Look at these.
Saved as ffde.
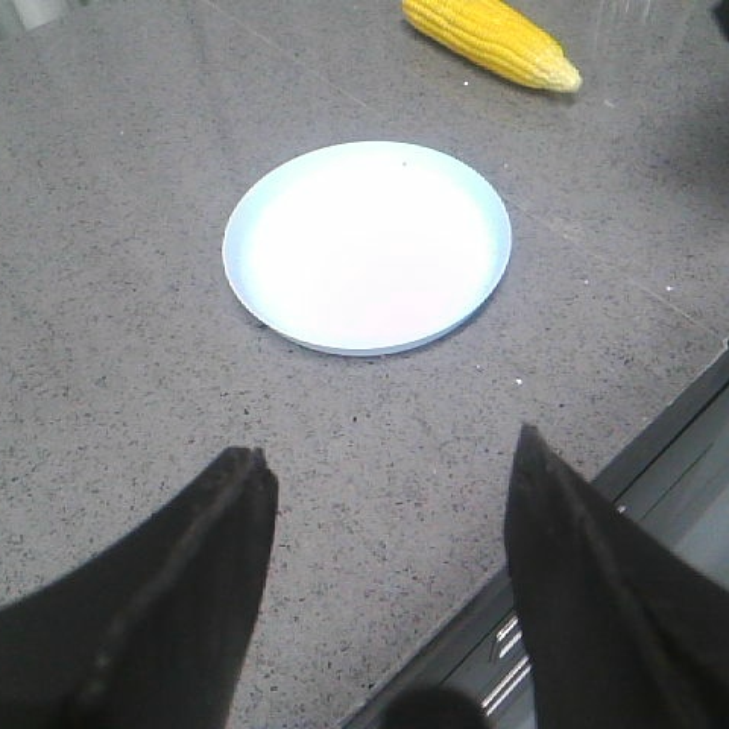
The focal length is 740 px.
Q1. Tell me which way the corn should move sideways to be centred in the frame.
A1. Left.

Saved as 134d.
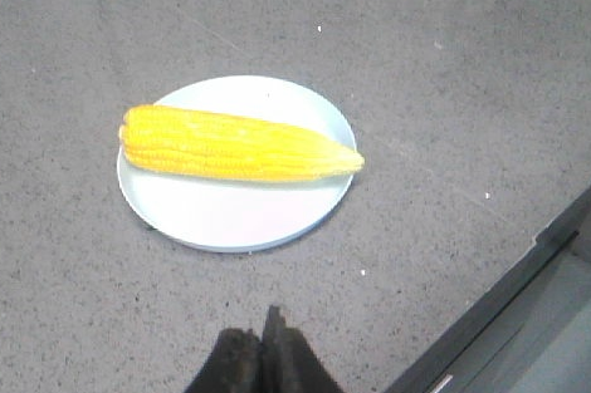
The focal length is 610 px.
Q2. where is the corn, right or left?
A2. Left.

